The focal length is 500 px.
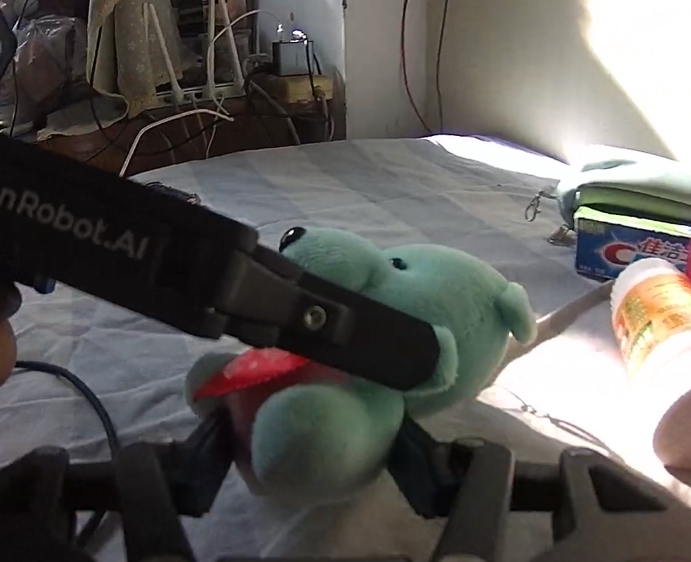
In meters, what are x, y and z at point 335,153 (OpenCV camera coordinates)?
(-0.010, -0.138, 0.533)

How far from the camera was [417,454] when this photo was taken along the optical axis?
0.10 metres

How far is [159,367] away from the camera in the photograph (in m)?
0.22

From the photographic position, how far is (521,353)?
22.7 cm

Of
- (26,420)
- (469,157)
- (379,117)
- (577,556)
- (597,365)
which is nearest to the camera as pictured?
(577,556)

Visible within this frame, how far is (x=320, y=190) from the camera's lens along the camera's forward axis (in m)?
0.43

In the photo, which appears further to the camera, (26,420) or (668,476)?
(26,420)

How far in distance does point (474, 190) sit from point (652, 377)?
0.30 metres

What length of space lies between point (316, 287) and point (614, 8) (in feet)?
1.80

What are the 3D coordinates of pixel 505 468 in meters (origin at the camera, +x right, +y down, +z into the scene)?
(0.029, 0.033, 0.082)

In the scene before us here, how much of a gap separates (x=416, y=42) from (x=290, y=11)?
0.831ft

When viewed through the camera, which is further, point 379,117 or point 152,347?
point 379,117

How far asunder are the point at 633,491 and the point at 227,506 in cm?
12.4

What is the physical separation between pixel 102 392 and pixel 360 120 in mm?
645

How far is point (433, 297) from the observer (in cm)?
12.3

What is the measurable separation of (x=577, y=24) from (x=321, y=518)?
22.87 inches

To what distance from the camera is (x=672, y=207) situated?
0.27m

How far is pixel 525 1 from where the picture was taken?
1.786 feet

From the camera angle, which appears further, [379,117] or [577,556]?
[379,117]

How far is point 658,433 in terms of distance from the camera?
0.511ft

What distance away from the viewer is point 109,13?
552mm

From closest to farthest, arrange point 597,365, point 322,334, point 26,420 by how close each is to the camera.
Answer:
point 322,334 < point 26,420 < point 597,365

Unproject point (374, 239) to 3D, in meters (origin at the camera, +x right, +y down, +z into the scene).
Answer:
(0.020, -0.028, 0.338)
